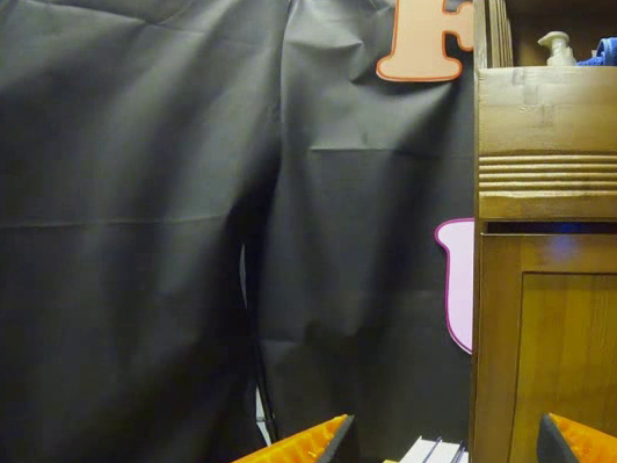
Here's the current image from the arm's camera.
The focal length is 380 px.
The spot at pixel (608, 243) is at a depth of 19.0 cm.
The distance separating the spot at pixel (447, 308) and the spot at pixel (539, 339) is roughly 37.2 cm.
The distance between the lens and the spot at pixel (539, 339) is 21.8 cm.
